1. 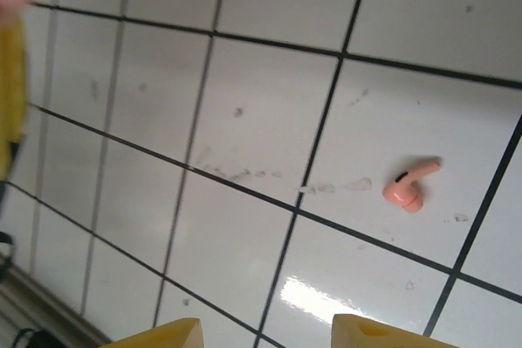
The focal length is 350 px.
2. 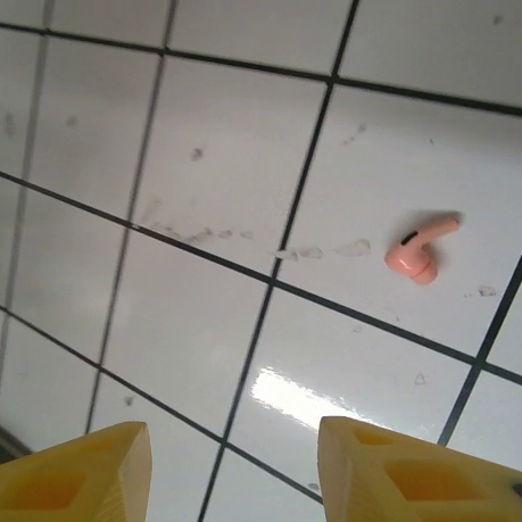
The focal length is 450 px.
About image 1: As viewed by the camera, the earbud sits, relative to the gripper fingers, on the right.
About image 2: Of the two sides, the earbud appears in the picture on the right.
